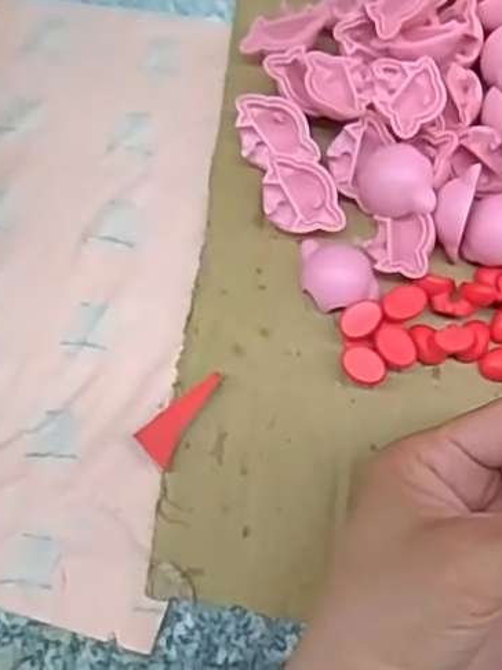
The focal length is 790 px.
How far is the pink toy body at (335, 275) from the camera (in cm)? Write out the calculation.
Endpoints: (300, 282), (378, 282)
Real size ≈ 3.0 cm
Apparent size = 378 - 300 = 78 px
Depth = focal length · real size / apparent size = 790 · 3.0 / 78 = 30.4 cm
